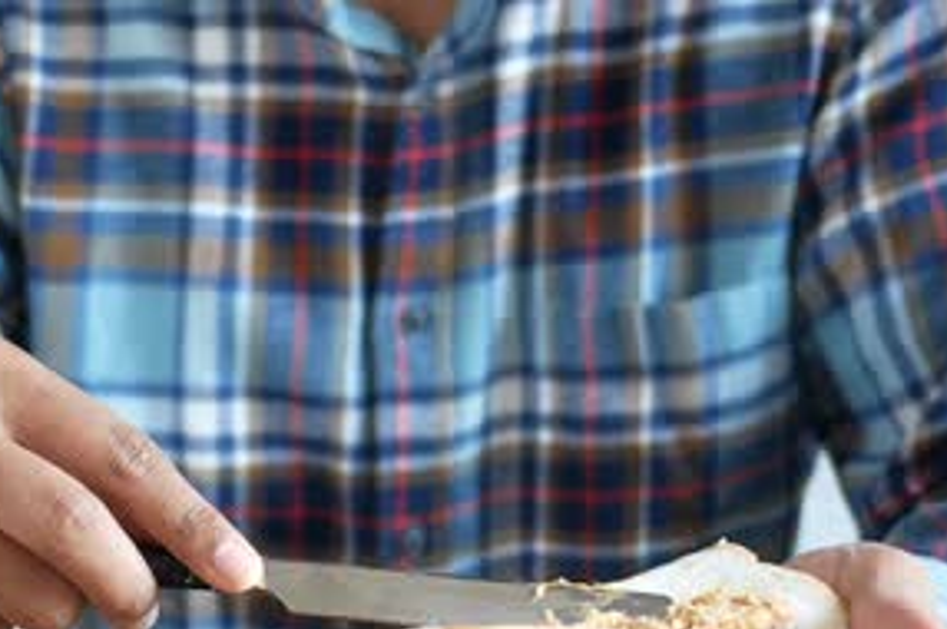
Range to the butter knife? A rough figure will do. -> 818 millimeters
